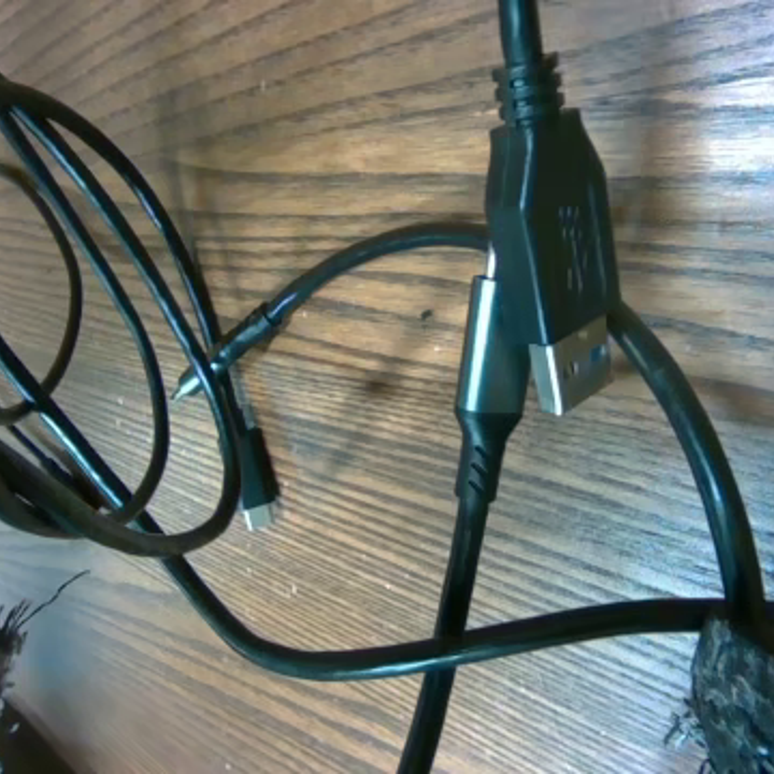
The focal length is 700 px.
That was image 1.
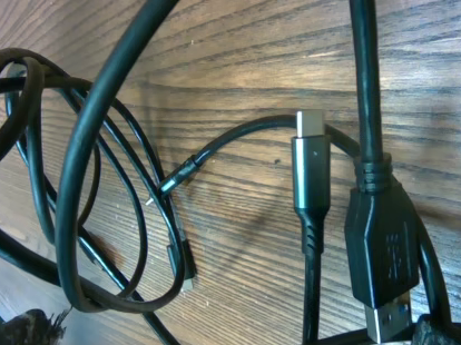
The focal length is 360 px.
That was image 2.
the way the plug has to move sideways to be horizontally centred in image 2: left.
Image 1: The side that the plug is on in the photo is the right.
